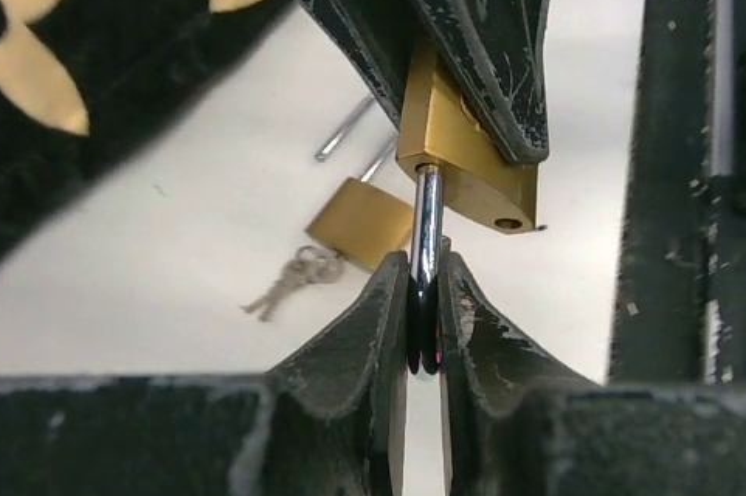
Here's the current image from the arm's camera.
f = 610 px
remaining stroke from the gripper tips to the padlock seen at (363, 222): 12.9 cm
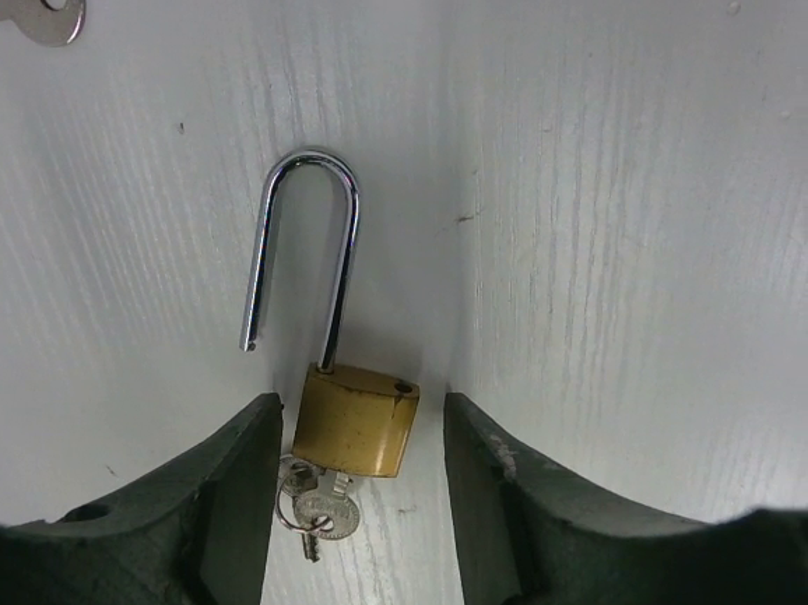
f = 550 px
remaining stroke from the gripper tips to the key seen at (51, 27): 4.7 cm
